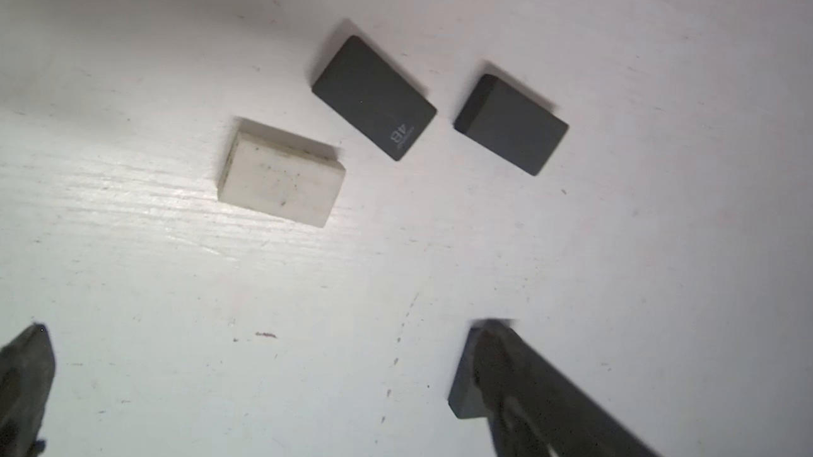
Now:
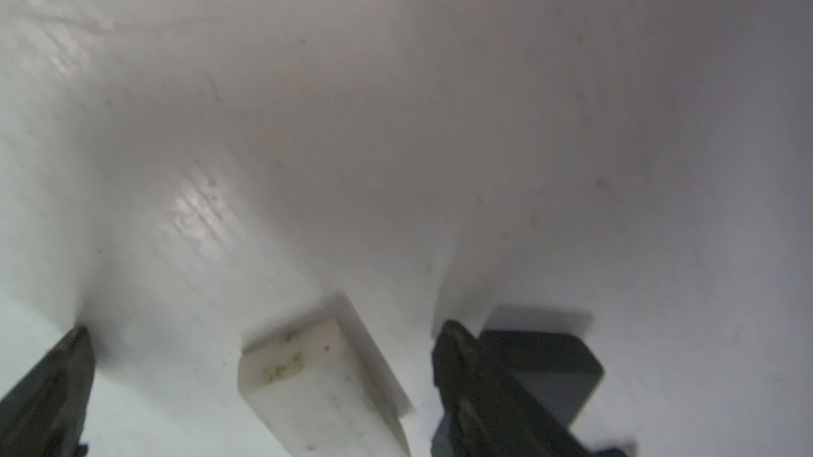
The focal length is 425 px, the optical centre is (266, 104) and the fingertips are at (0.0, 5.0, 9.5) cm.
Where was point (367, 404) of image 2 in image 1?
[283, 155]
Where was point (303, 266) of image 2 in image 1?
[198, 119]
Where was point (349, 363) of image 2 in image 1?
[252, 142]
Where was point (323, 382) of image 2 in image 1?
[248, 160]
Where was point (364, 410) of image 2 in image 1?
[284, 158]
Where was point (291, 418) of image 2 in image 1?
[255, 193]
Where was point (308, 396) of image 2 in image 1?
[249, 174]
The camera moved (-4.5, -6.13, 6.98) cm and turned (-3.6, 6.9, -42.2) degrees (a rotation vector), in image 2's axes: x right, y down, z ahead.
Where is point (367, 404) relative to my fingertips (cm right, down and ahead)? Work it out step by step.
Match in image 1: (283, 155)
Lens distortion: small
Corrected for the turn = (283, 155) rotated by (3.6, -6.9, 42.2) degrees = (207, 111)
Parallax in y = 111 - 404 = -293 px
Pixels from centre = 111 - 104 = 7 px
Depth = (focal length * move down - pixels from centre * move ahead) / parallax = (425 * (-6.13) - 7 * 6.98) / (-293) = (-2605.25 - 48.86) / (-293) = -2654.11 / (-293) = 9.1 cm
Right of the camera ≈ 2.2 cm
Down from the camera ≈ 6.0 cm
From the fingertips = (right, down, depth) - fingertips = (2.2, 6.0, 9.1) - (0.0, 5.0, 9.5) = (2.2, 1.0, -0.4) cm
Between the fingers? maybe
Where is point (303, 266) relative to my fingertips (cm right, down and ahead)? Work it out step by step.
Match in image 1: (198, 119)
Lens distortion: small
Corrected for the turn = (198, 119) rotated by (3.6, -6.9, 42.2) degrees = (166, 25)
Parallax in y = 25 - 266 = -241 px
Pixels from centre = 25 - 104 = -79 px
Depth = (focal length * move down - pixels from centre * move ahead) / parallax = (425 * (-6.13) - (-79) * 6.98) / (-241) = (-2605.25 - (-551.42)) / (-241) = -2053.83 / (-241) = 8.5 cm
Right of the camera ≈ 0.7 cm
Down from the camera ≈ 3.1 cm
From the fingertips = (right, down, depth) - fingertips = (0.7, 3.1, 8.5) - (0.0, 5.0, 9.5) = (0.7, -1.9, -1.0) cm
Between the fingers? no
